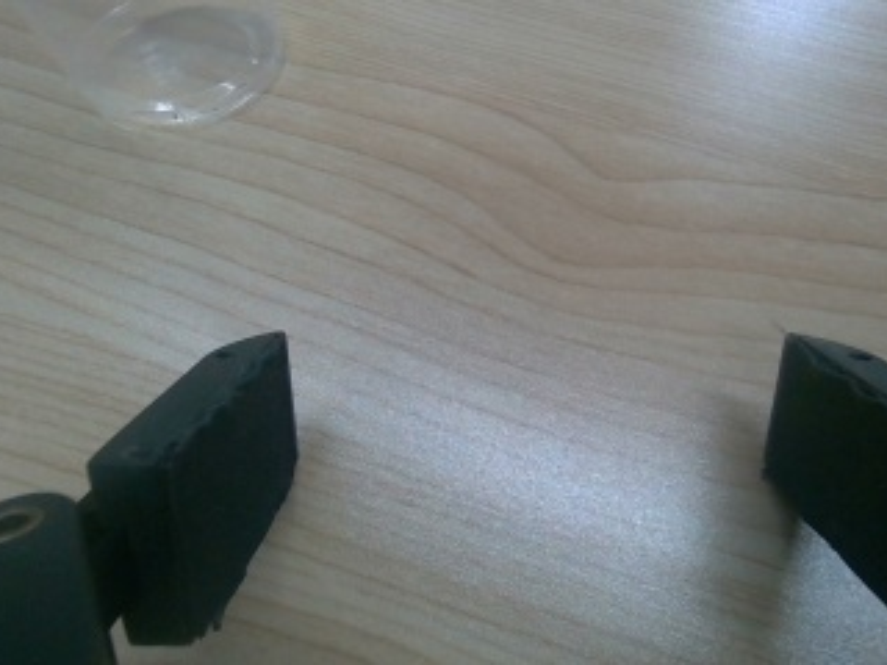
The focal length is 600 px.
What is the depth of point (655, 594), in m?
0.095
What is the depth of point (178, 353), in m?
0.113
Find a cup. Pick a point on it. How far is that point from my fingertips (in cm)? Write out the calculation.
Where the fingertips would meet: pixel (526, 367), depth ≈ 11.2 cm
Cup: pixel (167, 62), depth ≈ 15.0 cm
Forward = object depth - fingertip depth = 15.0 - 11.2 = 3.8 cm
Right of the fingertips ≈ -8.7 cm
Down from the fingertips ≈ -7.4 cm
Straight-line distance = √(forward² + right² + down²) = √(3.8² + (-8.7)² + (-7.4)²) = 12.0 cm
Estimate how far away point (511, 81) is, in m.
0.148
